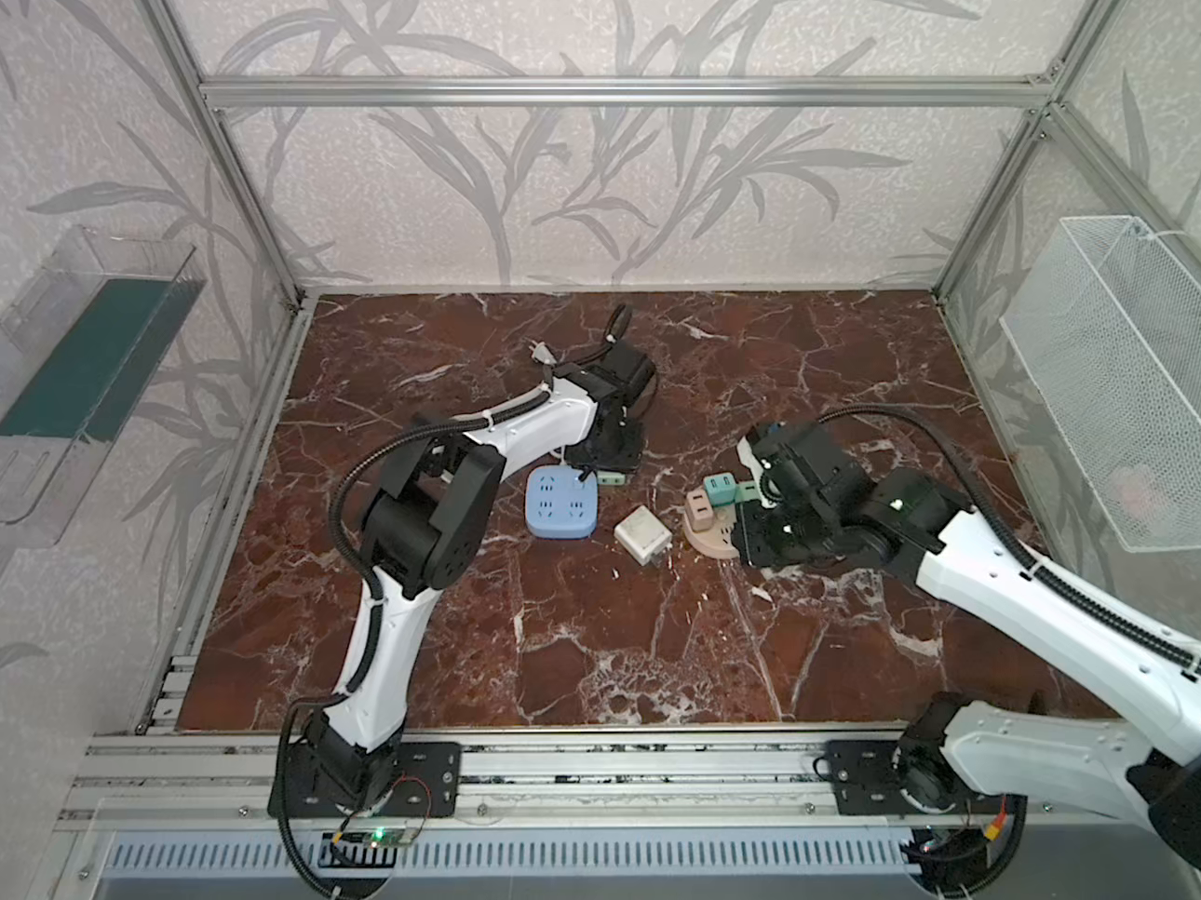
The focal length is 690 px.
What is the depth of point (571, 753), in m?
0.78
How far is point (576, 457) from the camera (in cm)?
91.2
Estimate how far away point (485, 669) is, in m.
0.83
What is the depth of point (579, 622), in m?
0.87
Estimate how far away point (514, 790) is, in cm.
75.5
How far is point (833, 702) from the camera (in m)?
0.81
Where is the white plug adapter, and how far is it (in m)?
(641, 531), 0.915 m
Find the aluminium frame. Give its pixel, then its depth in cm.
(441, 782), 74.7 cm
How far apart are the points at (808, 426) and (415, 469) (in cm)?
34.1
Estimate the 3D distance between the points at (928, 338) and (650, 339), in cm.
48.0
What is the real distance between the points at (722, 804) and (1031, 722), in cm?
33.1
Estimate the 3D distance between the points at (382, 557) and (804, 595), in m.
0.56
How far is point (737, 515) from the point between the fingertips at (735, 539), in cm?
10.5
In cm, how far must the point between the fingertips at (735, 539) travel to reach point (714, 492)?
12.4
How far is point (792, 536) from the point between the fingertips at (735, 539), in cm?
14.4
